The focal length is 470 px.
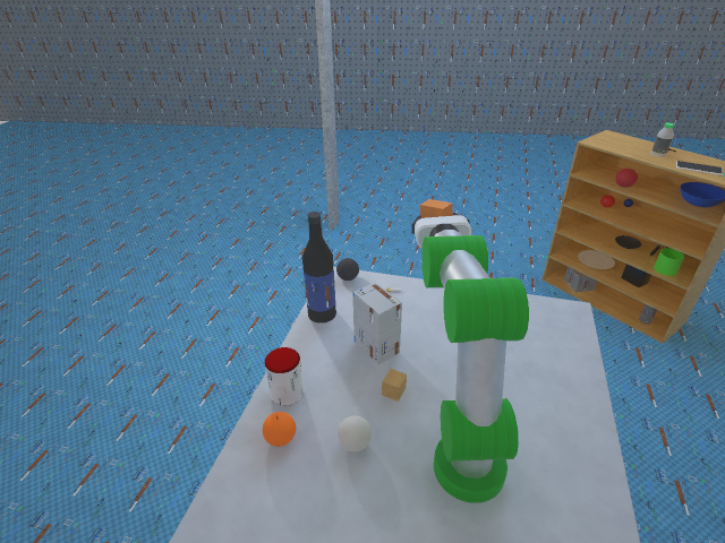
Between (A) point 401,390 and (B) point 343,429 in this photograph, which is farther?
(A) point 401,390

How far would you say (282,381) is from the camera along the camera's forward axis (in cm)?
96.5

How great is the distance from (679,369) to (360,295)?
5.372 ft

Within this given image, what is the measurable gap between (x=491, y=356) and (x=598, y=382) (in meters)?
0.48

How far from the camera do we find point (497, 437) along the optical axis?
76.6 cm

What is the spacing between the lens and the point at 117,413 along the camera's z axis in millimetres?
1813

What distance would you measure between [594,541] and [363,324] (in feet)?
1.95

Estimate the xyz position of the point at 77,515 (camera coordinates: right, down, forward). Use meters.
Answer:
(-0.905, 0.776, 1.492)

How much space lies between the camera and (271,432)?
2.951 ft

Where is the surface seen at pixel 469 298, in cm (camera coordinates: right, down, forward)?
(16.1, 4.0, 70.7)

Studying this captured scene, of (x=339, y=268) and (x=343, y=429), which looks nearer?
(x=343, y=429)

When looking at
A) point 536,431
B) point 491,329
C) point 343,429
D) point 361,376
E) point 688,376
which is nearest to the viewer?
point 491,329

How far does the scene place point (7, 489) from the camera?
61.66 inches

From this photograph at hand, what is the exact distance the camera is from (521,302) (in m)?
0.70

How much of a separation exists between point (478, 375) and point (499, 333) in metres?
0.08

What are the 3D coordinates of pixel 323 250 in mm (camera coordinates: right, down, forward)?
(-93, -50, 1122)

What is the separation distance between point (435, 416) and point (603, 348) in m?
1.41

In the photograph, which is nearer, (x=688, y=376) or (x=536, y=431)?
(x=536, y=431)

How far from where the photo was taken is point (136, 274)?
2.57m

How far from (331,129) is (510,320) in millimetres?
2126

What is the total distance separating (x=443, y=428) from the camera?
2.738ft

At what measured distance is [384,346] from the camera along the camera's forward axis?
1.09 metres

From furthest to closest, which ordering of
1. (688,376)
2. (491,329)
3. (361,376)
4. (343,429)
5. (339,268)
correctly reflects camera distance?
(688,376)
(339,268)
(361,376)
(343,429)
(491,329)
